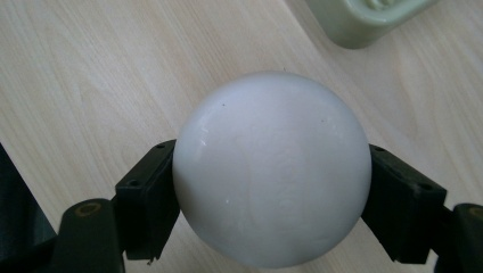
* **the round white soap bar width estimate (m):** 0.059
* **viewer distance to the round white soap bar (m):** 0.070
